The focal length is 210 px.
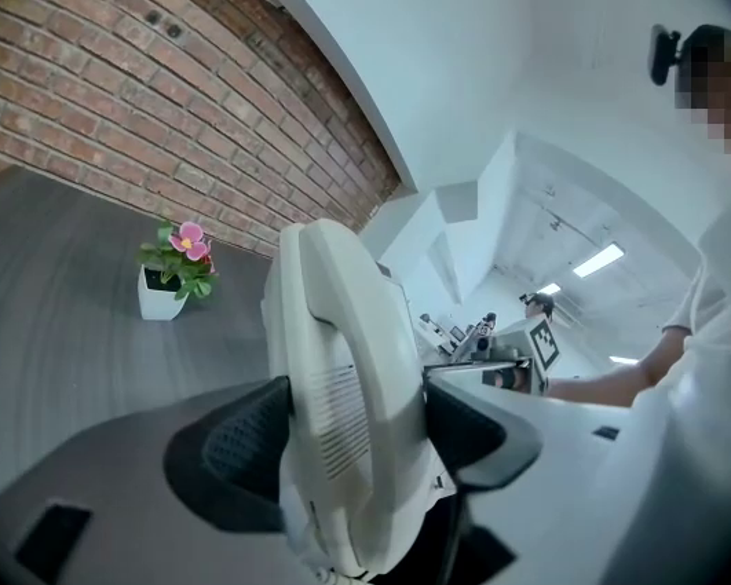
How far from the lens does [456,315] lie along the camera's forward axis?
211.13 inches

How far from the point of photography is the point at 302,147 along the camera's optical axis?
58.8 cm

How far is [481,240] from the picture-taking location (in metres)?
2.499

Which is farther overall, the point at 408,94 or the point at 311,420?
the point at 408,94

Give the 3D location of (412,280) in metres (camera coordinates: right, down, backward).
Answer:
(0.477, -0.123, -2.081)

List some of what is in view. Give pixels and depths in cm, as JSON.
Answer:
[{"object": "handset", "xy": [388, 384], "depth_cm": 7.6}]

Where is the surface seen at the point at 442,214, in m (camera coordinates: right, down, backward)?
(0.471, -0.469, -1.164)

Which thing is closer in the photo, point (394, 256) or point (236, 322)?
point (236, 322)

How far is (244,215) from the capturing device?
61.0 cm

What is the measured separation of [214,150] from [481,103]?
4.279ft

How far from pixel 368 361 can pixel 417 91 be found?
915mm

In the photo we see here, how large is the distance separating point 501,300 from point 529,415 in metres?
6.141

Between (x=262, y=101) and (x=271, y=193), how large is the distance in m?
0.299

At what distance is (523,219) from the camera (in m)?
2.954

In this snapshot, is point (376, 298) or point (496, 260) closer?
point (376, 298)

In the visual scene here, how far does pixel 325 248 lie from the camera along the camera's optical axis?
3.56 inches

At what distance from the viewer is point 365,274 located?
0.093 metres

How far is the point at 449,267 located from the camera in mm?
2406
